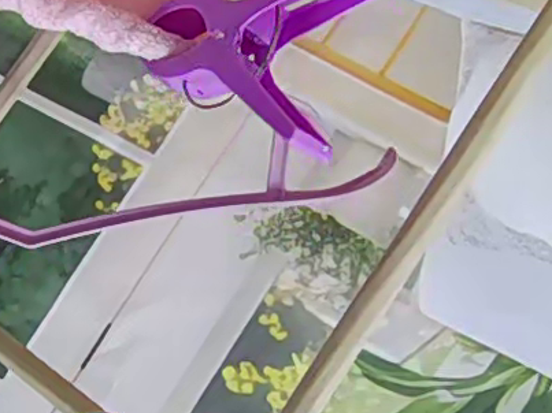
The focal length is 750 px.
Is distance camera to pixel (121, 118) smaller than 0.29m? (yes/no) No.
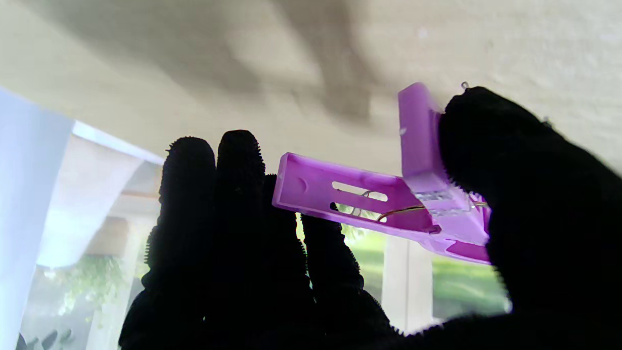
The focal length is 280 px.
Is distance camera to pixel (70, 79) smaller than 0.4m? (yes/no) Yes.
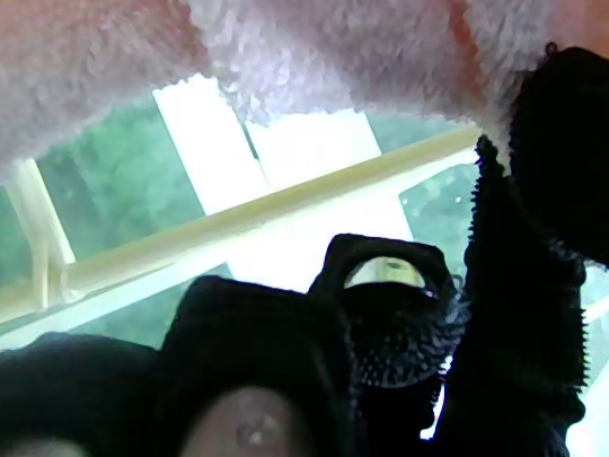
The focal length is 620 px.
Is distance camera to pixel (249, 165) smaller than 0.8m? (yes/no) Yes.
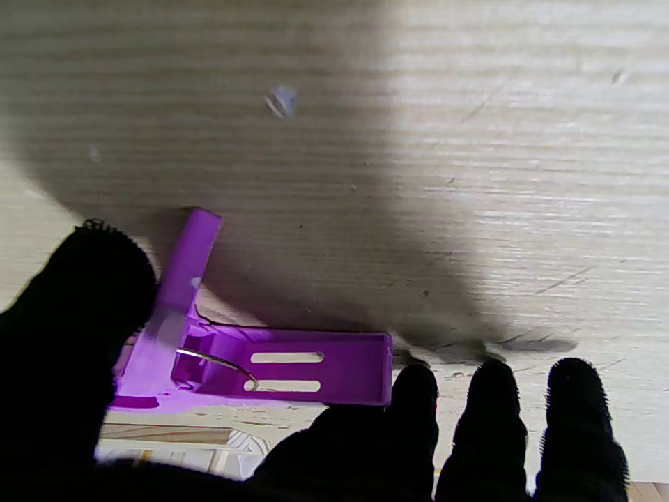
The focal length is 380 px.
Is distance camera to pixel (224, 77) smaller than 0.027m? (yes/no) No.
